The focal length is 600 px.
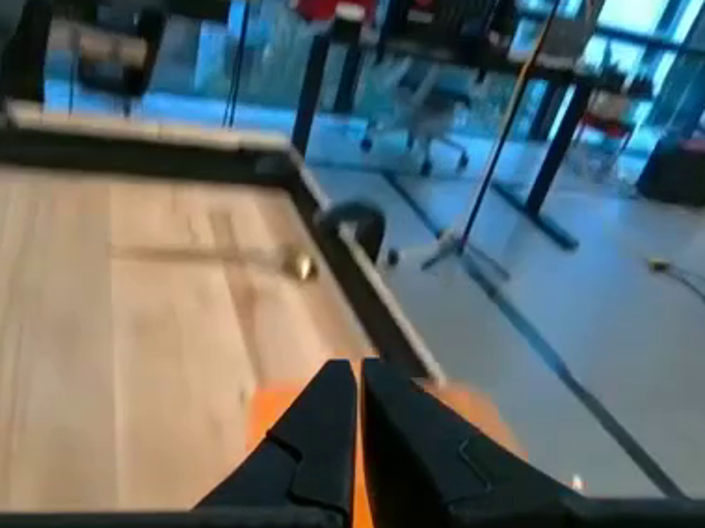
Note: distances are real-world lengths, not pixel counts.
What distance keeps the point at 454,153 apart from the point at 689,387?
1980 mm

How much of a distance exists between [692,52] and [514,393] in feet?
13.655

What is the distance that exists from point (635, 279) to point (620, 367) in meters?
0.881

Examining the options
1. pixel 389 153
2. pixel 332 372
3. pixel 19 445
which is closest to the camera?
pixel 332 372

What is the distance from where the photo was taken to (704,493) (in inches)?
68.97

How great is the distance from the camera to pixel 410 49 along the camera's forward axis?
7.346ft

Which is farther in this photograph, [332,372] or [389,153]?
[389,153]

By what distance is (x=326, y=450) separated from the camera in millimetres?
68

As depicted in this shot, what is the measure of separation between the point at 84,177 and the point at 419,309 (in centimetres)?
176.3

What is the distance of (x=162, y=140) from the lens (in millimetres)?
669

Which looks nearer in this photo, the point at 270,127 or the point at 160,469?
the point at 160,469

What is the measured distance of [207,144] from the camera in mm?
696

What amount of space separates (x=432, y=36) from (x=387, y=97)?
1.359 metres

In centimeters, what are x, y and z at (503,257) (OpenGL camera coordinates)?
(67.9, 2.8, -282.7)

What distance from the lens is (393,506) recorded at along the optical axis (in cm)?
7.8

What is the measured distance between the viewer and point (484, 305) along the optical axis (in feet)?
7.812

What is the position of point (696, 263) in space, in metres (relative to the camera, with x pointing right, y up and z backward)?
(1.821, 0.002, -3.365)

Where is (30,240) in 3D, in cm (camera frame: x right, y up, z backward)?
(-25.6, 1.9, -46.0)

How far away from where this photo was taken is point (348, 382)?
91 millimetres

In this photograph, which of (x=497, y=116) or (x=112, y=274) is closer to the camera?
(x=112, y=274)

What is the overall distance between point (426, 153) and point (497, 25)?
1.372 metres

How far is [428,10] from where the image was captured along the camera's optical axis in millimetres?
2174

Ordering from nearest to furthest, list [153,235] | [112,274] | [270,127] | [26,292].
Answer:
[26,292] → [112,274] → [153,235] → [270,127]
